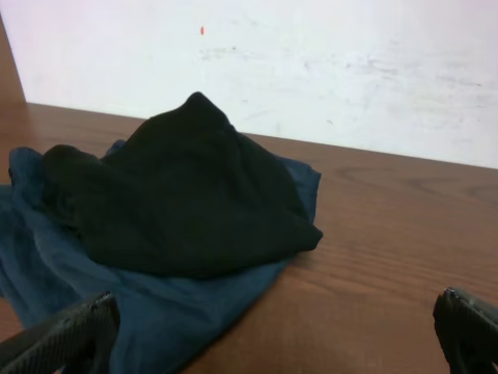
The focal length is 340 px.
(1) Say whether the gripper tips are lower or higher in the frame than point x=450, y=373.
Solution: In the frame, the gripper tips appear higher than point x=450, y=373.
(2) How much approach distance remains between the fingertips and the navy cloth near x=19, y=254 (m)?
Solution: The navy cloth near x=19, y=254: 0.132 metres.
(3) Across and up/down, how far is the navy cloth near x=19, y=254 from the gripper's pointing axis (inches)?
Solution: In the end effector's frame, pointing the fingers straight at the navy cloth near x=19, y=254 calls for a shift of 7.7 inches left and 3.3 inches down.
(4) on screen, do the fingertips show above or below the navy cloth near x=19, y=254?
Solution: The fingertips appear below the navy cloth near x=19, y=254 in the image.
